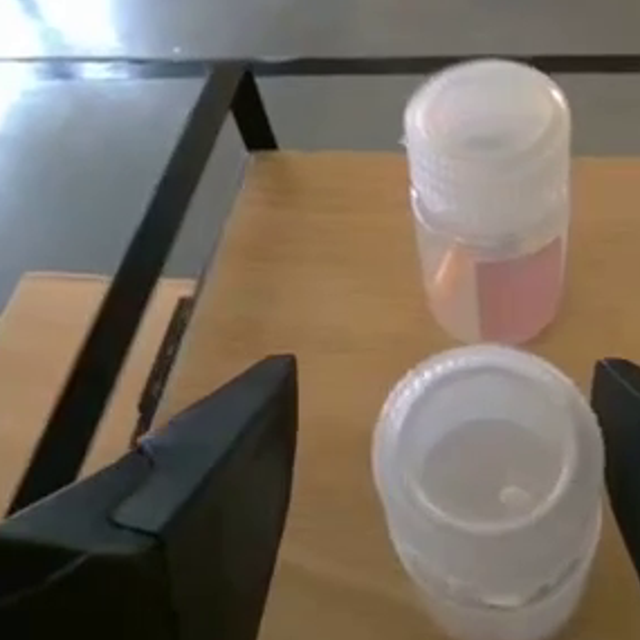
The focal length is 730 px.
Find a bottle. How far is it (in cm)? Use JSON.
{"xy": [486, 117], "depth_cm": 14.0}
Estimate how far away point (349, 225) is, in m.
0.206
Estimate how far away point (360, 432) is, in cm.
16.8
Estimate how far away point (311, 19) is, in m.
2.044
